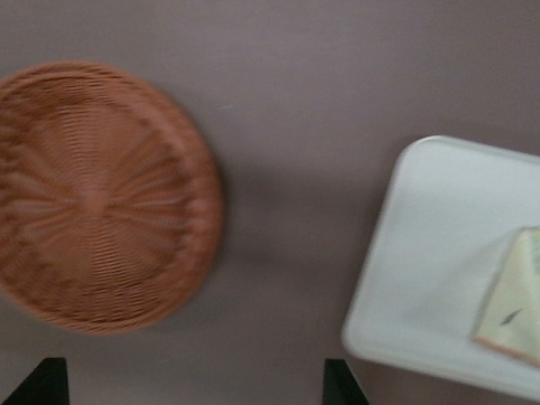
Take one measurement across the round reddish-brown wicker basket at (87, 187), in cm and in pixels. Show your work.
Physical span ≈ 28.8 cm
Edges: (10, 77), (167, 313)
Apparent span = √((167 − 10)² + (313 − 77)²) = 283 px
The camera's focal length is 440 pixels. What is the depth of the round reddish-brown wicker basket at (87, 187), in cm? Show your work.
Distance = focal length × physical span / apparent span = 440 × 28.8 / 283 = 44.8 cm
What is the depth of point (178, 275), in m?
0.487
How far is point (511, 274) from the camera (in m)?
0.474
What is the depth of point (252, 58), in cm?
44.5
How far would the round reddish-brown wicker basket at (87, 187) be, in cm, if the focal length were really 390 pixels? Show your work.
Distance = focal length × physical span / apparent span = 390 × 28.8 / 283 = 39.7 cm
